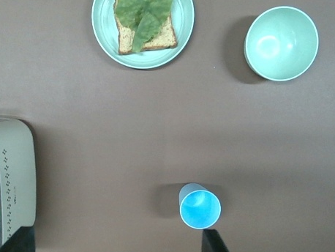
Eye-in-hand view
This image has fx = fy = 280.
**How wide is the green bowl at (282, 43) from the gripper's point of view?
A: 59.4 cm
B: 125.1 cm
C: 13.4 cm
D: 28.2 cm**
C

